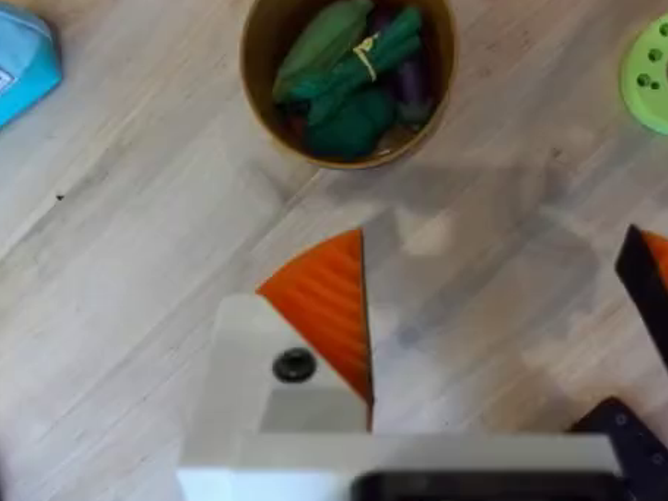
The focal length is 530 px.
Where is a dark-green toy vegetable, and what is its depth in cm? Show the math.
Position in the image: (331, 34)
Edges: (303, 31), (336, 64)
Apparent span = sqrt((336 - 303)**2 + (64 - 31)**2) = 47 px
Real span ~ 3.1 cm
Distance = focal length * real span / apparent span = 530 * 3.1 / 47 = 35.0 cm
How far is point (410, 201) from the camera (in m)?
0.423
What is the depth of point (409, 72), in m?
0.368
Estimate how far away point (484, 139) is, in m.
0.415
